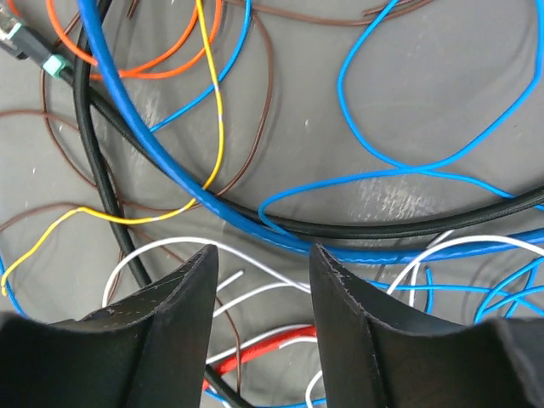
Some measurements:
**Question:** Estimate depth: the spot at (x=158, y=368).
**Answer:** 6.7 cm

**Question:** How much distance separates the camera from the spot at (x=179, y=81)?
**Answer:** 14.8 cm

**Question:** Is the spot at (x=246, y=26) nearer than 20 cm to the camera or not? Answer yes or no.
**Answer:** yes

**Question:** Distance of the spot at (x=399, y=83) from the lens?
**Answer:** 13.8 cm

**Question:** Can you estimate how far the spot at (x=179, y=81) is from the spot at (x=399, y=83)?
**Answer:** 9.5 cm

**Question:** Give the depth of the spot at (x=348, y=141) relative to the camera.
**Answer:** 14.5 cm

